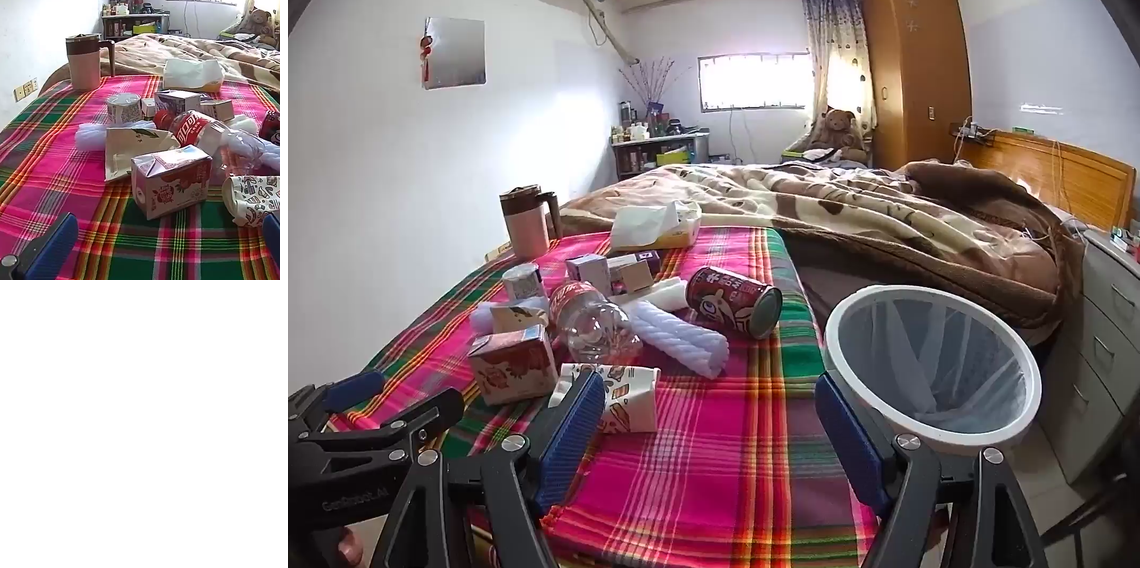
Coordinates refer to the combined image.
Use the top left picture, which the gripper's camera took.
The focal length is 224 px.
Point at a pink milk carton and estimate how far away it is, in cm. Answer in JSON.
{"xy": [171, 181], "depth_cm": 19.7}
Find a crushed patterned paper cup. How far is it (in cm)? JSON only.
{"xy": [265, 195], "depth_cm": 20.3}
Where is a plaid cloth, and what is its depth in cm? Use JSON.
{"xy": [137, 244], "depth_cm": 18.4}
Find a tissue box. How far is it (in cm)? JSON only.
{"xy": [194, 76], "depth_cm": 47.3}
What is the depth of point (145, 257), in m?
0.17
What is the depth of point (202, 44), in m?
1.34
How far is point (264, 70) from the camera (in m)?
0.84
